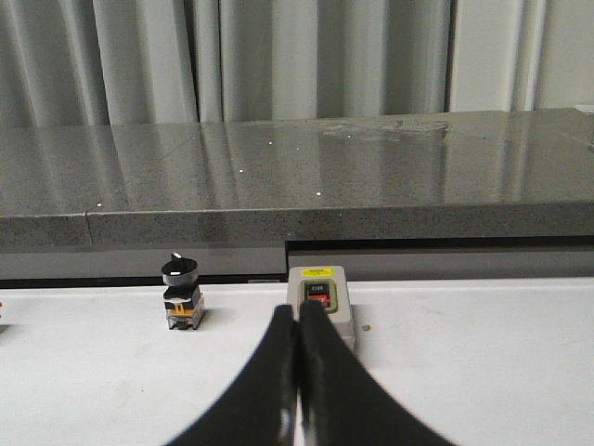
camera depth of the surface at (410, 273): 0.544 metres
nearer item, the surface at (421, 233) vs the surface at (377, 85): The surface at (421, 233)
the surface at (135, 305) depth value: 0.517 metres
depth of the surface at (278, 121): 1.066 metres
